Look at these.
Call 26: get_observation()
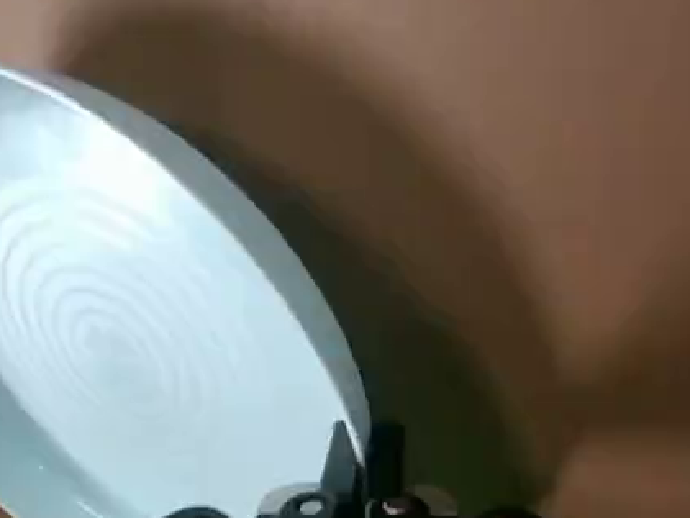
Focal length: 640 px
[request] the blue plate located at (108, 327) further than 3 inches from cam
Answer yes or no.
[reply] Yes
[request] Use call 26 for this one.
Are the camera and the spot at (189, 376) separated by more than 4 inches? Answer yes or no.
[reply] Yes
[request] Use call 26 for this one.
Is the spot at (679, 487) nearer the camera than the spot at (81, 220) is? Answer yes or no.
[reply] Yes
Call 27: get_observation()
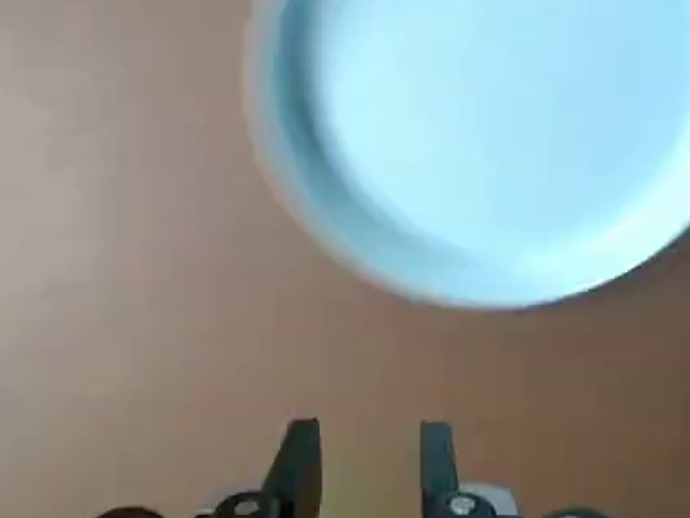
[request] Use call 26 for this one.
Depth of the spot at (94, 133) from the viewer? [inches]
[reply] 5.7 inches
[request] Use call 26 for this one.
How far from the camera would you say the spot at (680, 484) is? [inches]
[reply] 5.4 inches
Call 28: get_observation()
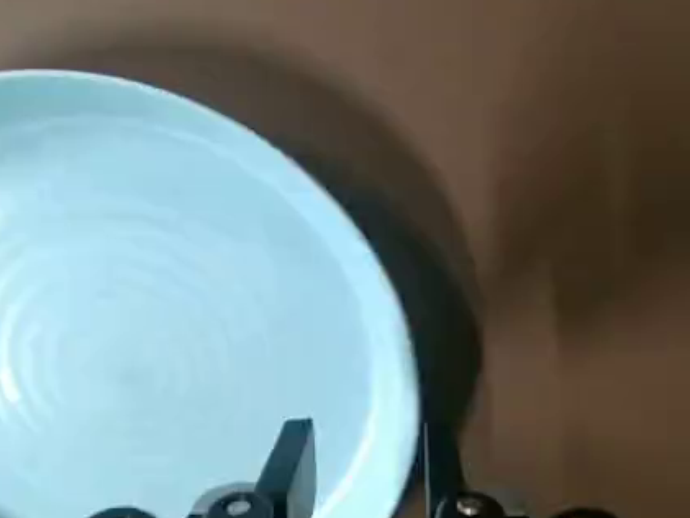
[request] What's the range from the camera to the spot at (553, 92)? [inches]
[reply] 6.5 inches
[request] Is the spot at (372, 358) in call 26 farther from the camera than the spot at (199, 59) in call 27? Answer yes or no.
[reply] No
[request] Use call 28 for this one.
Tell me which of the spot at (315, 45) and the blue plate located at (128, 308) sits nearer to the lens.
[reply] The spot at (315, 45)
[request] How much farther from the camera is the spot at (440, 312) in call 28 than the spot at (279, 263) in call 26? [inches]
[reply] 2.4 inches
